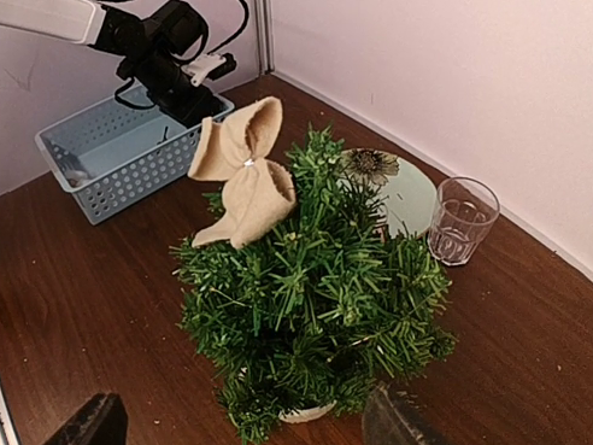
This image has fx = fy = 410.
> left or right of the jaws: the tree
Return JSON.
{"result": "right"}
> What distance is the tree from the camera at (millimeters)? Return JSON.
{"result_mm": 176}
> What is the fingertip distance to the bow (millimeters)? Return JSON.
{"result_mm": 163}
